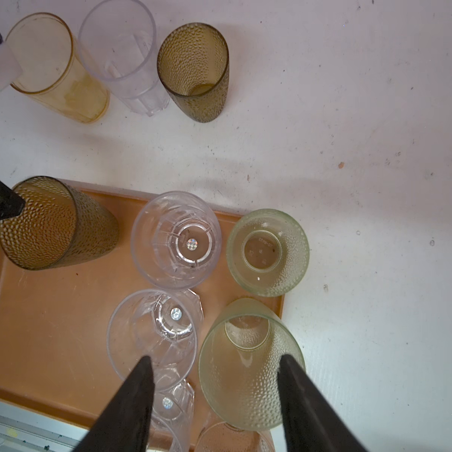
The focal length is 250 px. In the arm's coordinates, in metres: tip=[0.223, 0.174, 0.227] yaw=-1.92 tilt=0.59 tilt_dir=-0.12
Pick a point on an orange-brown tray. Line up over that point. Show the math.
Orange-brown tray: pixel (41, 366)
Where the gripper would land: (236, 290)
Offset right in the picture ≈ -0.253 m
Offset up in the picture ≈ -0.095 m
Picture right, in the arm's axes = (cos(yaw), sin(yaw)) = (cos(-1.92), sin(-1.92)) = (-0.342, -0.940)
Picture up, in the arm's axes = (-sin(yaw), cos(yaw)) = (0.940, -0.342)
Move = offset right × picture right + offset up × picture up = -0.253 × (-0.342, -0.940) + (-0.095) × (0.940, -0.342) = (-0.003, 0.270) m
New position = tip + move = (0.223, 0.174) + (-0.003, 0.270) = (0.220, 0.444) m
Distance to move = √((-0.003)² + 0.270²) = 0.270 m
Lined up before moving (within 0.02 m)? 0.270 ≥ 0.02, so no
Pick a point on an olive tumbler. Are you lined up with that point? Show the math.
Olive tumbler: pixel (192, 61)
Where the gripper would land: (236, 290)
Offset right in the picture ≈ -0.044 m
Offset up in the picture ≈ 0.248 m
Picture right, in the arm's axes = (cos(yaw), sin(yaw)) = (cos(-1.92), sin(-1.92)) = (-0.342, -0.940)
Picture up, in the arm's axes = (-sin(yaw), cos(yaw)) = (0.940, -0.342)
Move = offset right × picture right + offset up × picture up = -0.044 × (-0.342, -0.940) + 0.248 × (0.940, -0.342) = (0.248, -0.043) m
New position = tip + move = (0.223, 0.174) + (0.248, -0.043) = (0.471, 0.131) m
Distance to move = √(0.248² + (-0.043)²) = 0.252 m
Lined up (within 0.02 m)? 0.252 ≥ 0.02, so no
